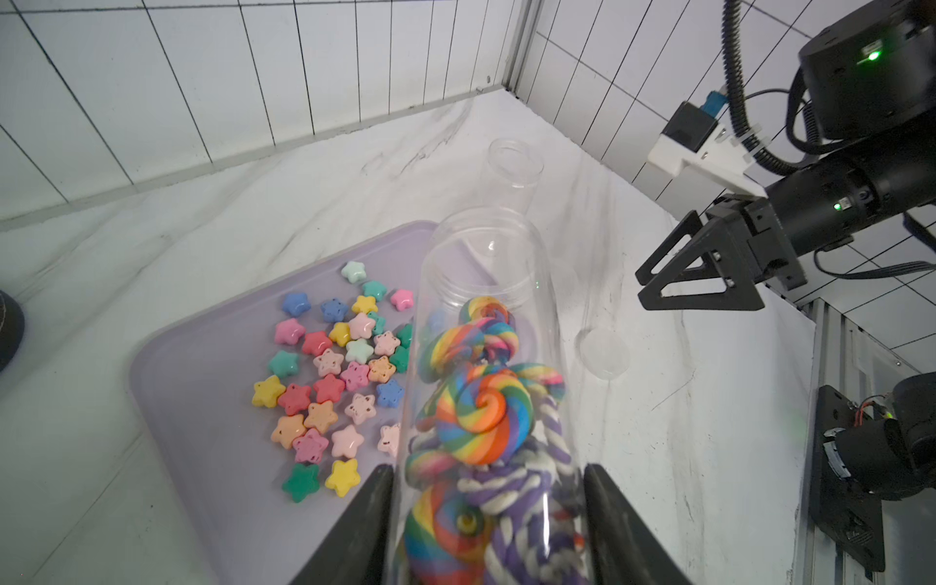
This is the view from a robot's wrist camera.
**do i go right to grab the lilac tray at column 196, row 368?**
No.

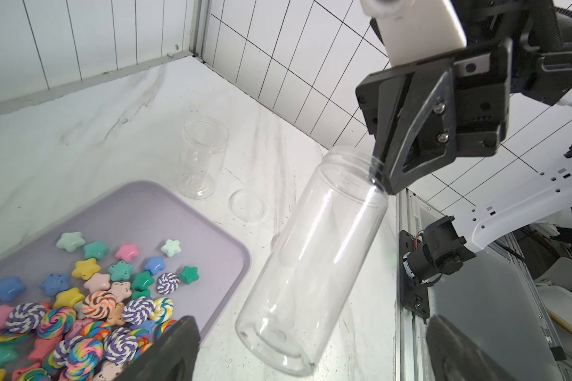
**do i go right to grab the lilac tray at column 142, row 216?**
No.

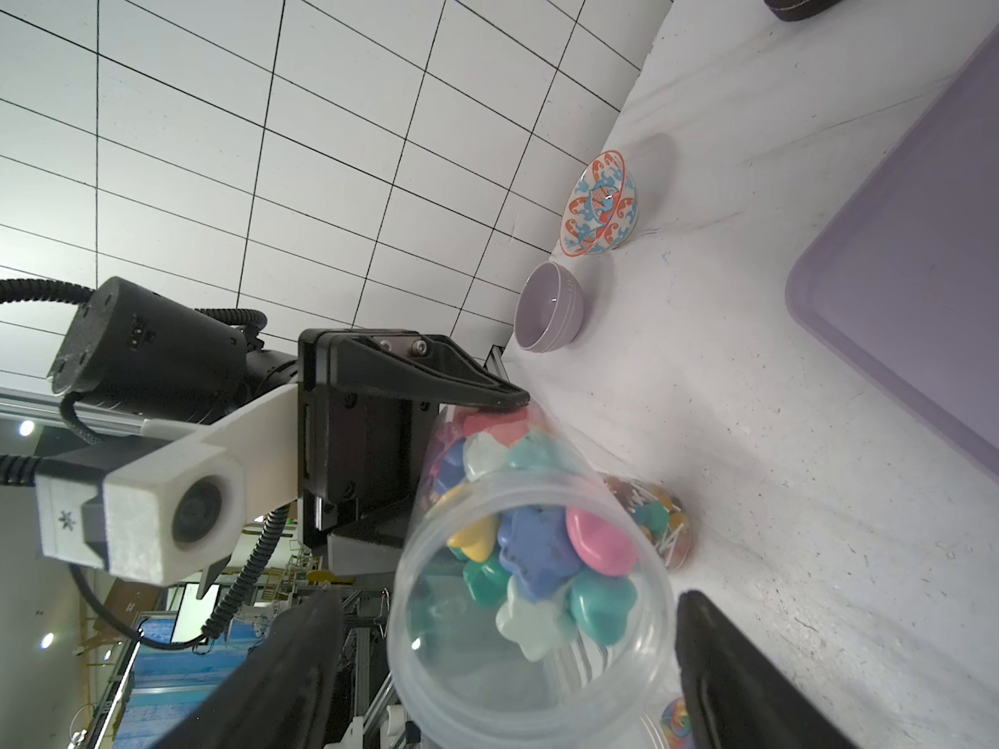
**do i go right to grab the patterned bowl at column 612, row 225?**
Yes.

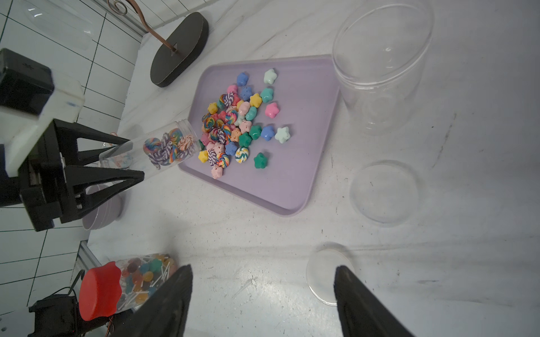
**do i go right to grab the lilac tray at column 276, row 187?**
Yes.

